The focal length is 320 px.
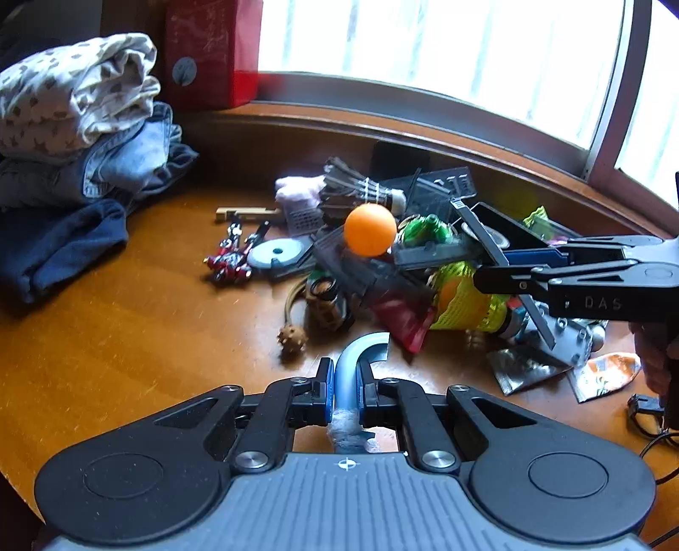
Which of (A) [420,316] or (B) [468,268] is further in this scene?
(A) [420,316]

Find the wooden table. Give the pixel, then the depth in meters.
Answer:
(127,331), 0.204 meters

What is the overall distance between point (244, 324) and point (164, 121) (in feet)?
0.938

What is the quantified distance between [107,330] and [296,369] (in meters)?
0.159

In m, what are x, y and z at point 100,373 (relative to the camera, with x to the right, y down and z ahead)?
(-0.178, 0.059, 0.172)

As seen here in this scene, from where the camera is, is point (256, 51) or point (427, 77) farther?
point (427, 77)

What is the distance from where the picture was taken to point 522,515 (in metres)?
0.039

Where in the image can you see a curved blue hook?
[354, 365]

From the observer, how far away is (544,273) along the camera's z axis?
154 millimetres

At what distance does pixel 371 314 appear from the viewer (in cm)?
25.0

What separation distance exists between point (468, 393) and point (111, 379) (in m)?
0.221

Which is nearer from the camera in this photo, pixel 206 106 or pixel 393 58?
pixel 206 106

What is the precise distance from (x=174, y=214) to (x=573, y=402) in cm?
44.8

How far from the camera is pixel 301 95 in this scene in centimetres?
43.6

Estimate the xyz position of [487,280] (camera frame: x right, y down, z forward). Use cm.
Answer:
(8.8, -0.7, 18.7)

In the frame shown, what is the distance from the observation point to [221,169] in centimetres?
39.1

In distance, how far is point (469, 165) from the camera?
33.2cm

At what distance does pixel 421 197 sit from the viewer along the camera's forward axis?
0.315 m

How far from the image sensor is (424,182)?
1.037 ft
